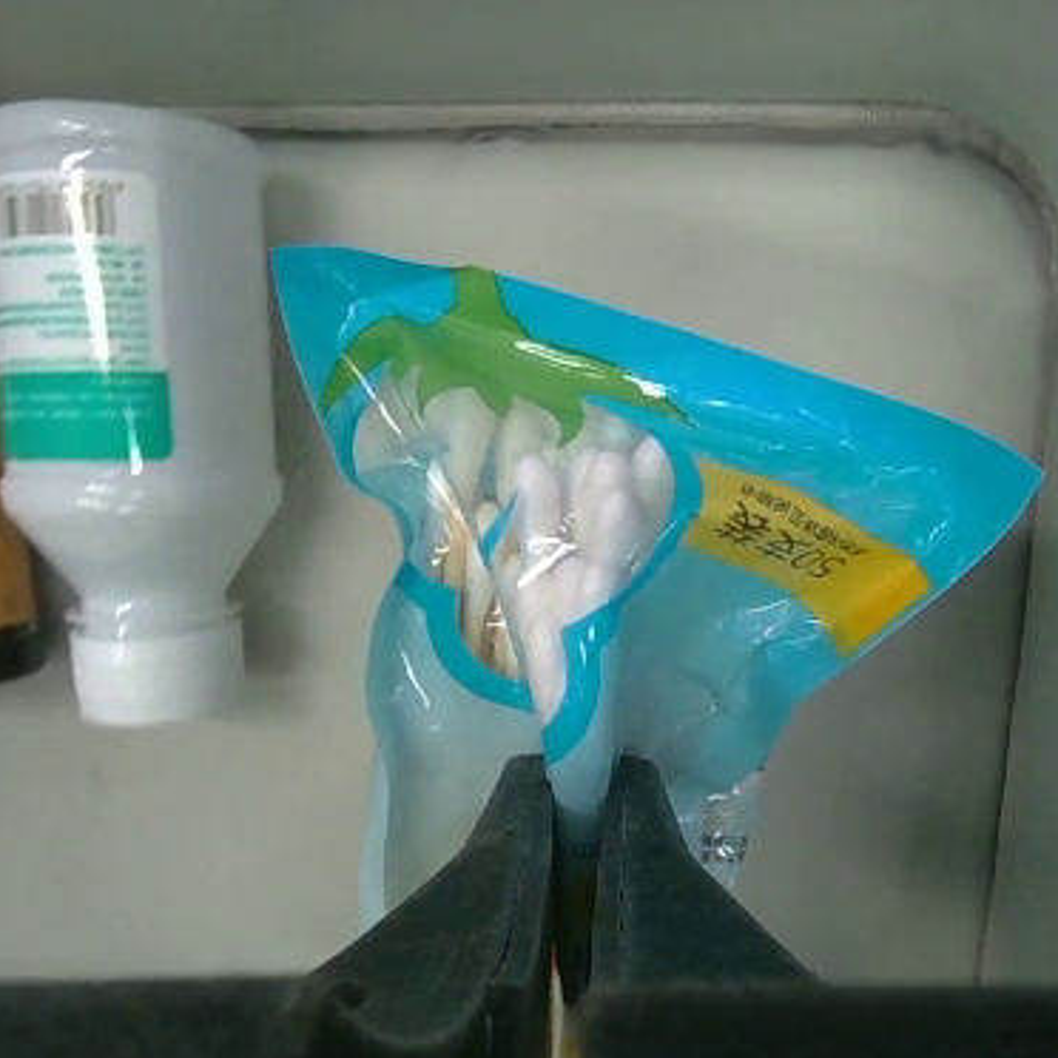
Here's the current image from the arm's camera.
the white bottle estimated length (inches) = 4
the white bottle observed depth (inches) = 7
